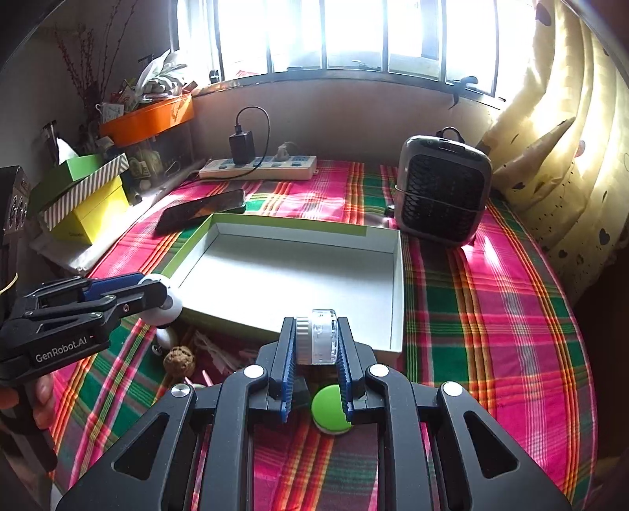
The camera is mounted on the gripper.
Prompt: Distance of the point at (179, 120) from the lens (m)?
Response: From the viewpoint of this photo, the point at (179, 120) is 0.46 metres away.

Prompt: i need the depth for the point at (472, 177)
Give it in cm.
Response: Relative to the camera, the point at (472, 177) sits at a depth of 21 centimetres.

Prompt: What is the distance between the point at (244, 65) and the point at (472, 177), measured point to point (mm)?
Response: Straight-line distance, the point at (244, 65) to the point at (472, 177): 689 millimetres.

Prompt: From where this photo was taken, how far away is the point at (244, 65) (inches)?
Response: The range from the camera to the point at (244, 65) is 20 inches.

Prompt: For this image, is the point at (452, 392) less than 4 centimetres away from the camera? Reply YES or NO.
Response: NO.

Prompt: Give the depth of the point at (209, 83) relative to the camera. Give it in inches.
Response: The point at (209, 83) appears at a camera distance of 19 inches.

